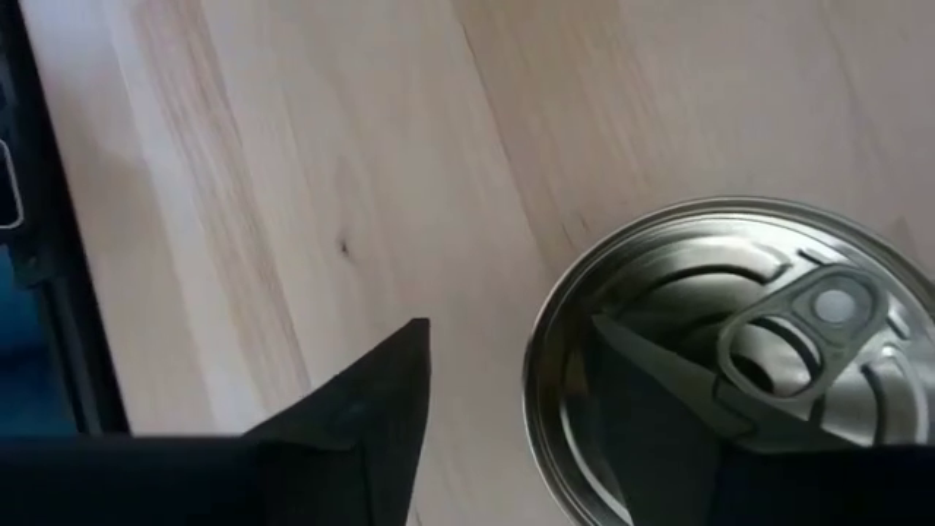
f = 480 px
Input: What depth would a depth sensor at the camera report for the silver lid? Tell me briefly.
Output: Close to 4.5 in.
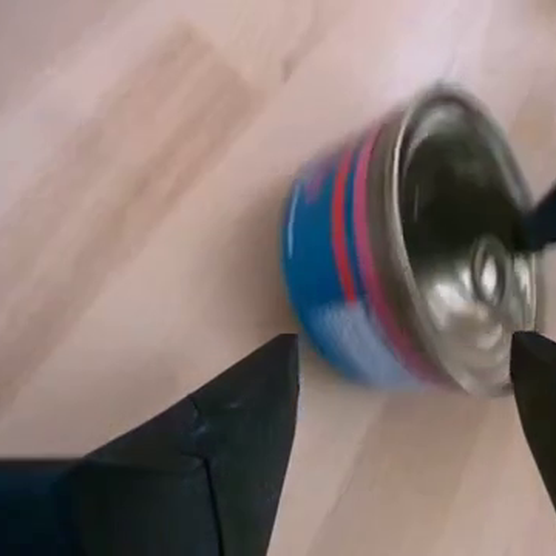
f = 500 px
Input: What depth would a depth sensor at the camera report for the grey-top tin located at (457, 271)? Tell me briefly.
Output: Close to 6.0 in.
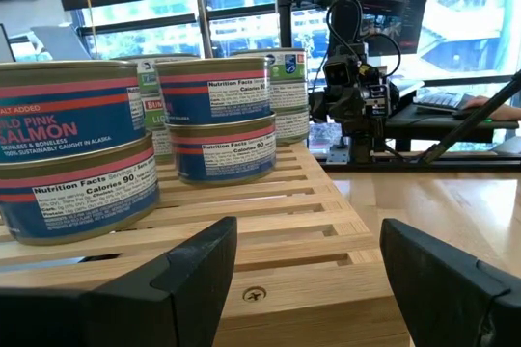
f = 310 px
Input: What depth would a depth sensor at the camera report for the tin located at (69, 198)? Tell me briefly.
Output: Close to 5.7 in.
